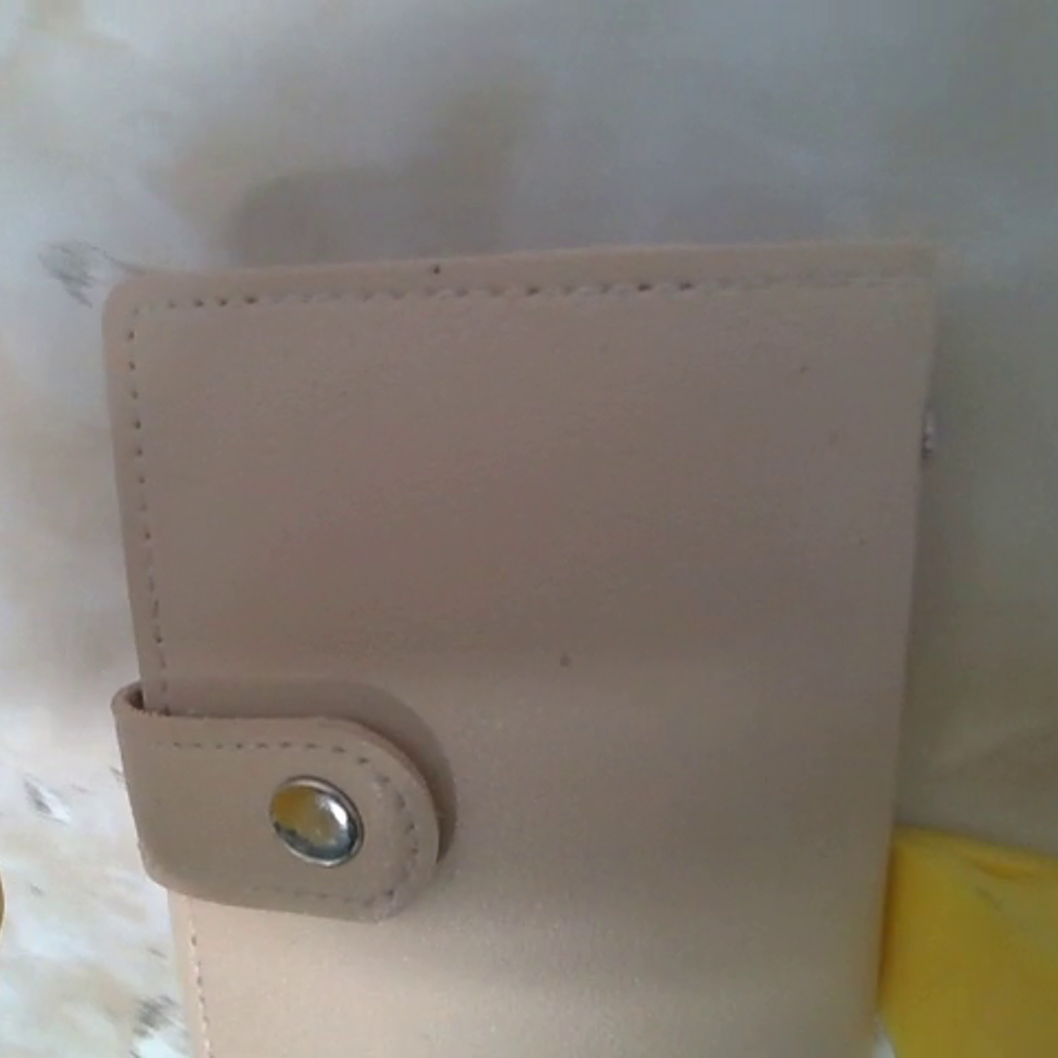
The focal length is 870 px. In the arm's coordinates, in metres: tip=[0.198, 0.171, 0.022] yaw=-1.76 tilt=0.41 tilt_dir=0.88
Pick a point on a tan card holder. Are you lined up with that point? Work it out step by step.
Tan card holder: at (519, 552)
Spot straight below the gripper: (425, 866)
Error right in the image: about 0.011 m
Error up in the image: about 0.039 m
Image right, in the arm's axes = (cos(yaw), sin(yaw)) = (cos(-1.76), sin(-1.76)) = (-0.188, -0.982)
Image up, in the arm's axes = (-sin(yaw), cos(yaw)) = (0.982, -0.188)
Move = error right * image right + error up * image up = 0.011 * (-0.188, -0.982) + 0.039 * (0.982, -0.188) = (0.036, -0.018) m
New position = tip + move = (0.198, 0.171) + (0.036, -0.018) = (0.234, 0.153) m
Distance to move = sqrt(0.036^2 + (-0.018)^2) = 0.040 m
Lined up (within 0.02 m)? 0.040 >= 0.02, so no
